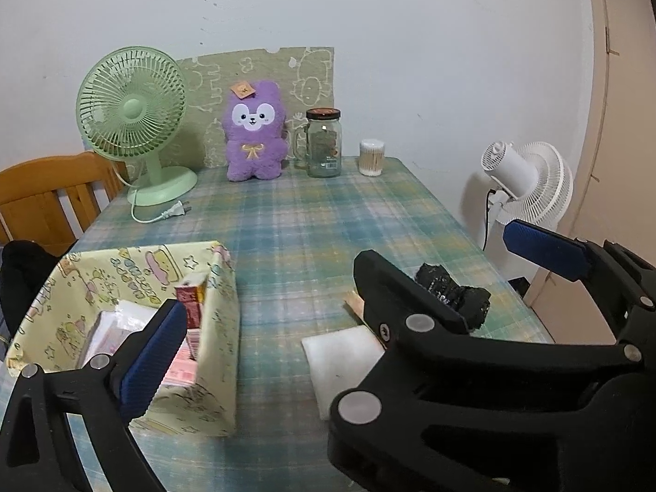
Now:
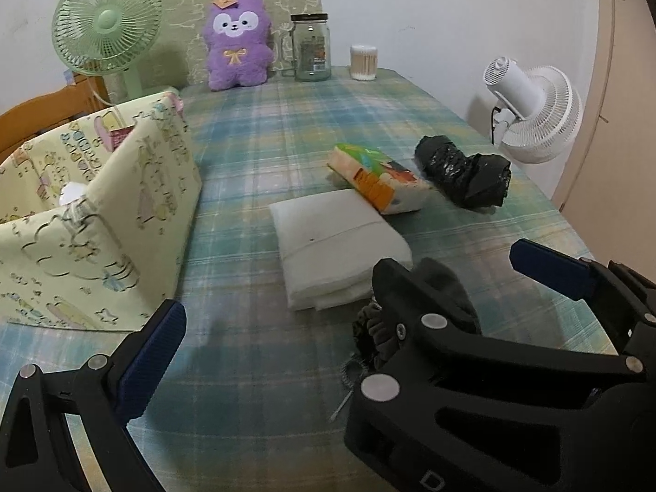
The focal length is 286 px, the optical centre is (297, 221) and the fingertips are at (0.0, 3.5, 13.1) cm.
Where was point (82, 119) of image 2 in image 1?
[133, 249]
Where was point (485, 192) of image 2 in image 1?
[470, 320]
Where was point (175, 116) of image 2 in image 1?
[226, 270]
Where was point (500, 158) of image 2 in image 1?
[482, 292]
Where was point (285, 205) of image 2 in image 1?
[314, 341]
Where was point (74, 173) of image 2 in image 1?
[124, 290]
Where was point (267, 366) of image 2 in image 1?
[307, 456]
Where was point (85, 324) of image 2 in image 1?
[167, 431]
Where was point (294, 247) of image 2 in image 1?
[324, 379]
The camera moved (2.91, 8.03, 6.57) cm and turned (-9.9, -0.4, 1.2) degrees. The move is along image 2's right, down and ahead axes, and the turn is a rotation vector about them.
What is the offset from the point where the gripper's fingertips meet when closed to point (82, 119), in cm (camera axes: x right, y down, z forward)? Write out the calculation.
Same point in image 1: (133, 249)
Lens distortion: too large to triangulate
Depth by eye: about 19.0 cm
Right of the camera: about -19.3 cm
Down from the camera: about -9.2 cm
From the fingertips = (right, down, depth) - fingertips = (-19.3, -9.2, 19.0) - (0.0, 3.5, 13.1) = (-19.3, -12.7, 5.9) cm
Between the fingers? no
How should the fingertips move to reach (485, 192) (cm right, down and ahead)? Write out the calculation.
Same point in image 1: (470, 320)
Lens distortion: too large to triangulate
Depth by eye: about 19.6 cm
Right of the camera: about 15.3 cm
Down from the camera: about -2.4 cm
From the fingertips = (right, down, depth) - fingertips = (15.3, -2.4, 19.6) - (0.0, 3.5, 13.1) = (15.3, -5.9, 6.5) cm
Between the fingers? no
